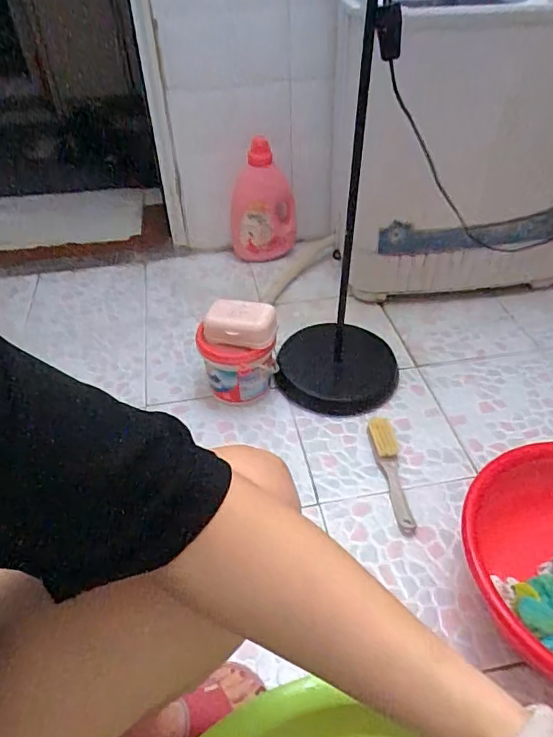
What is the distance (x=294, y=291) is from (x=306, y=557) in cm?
106.8

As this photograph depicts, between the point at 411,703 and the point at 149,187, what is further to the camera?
the point at 149,187

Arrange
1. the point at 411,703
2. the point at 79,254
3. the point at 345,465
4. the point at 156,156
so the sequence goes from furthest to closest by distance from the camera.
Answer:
1. the point at 79,254
2. the point at 156,156
3. the point at 345,465
4. the point at 411,703

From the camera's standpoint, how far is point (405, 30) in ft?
2.560

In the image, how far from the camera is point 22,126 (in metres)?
1.721

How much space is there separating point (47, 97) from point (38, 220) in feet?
1.320

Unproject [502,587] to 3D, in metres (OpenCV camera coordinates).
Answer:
(0.321, 0.310, 0.737)

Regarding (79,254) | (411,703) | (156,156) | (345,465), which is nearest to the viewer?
(411,703)

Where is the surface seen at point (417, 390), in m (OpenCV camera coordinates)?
(0.299, 0.046, 1.101)

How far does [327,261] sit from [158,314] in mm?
500

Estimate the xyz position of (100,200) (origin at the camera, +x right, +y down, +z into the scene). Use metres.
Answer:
(-0.537, -0.515, 1.587)

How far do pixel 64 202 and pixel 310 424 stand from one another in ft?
3.680

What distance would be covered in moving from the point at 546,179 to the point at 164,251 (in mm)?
998

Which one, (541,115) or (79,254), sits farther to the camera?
(79,254)

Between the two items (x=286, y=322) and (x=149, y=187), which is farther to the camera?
(x=149, y=187)

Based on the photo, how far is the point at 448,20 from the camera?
778 mm

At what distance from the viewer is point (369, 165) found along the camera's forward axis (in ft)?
3.417

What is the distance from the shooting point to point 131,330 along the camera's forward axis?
126.1cm

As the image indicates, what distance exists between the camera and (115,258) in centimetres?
140.2

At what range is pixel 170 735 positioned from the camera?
1.950 ft

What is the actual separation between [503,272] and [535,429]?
0.412 metres

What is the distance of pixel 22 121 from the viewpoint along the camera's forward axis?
5.644 feet

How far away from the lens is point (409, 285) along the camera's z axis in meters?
1.240
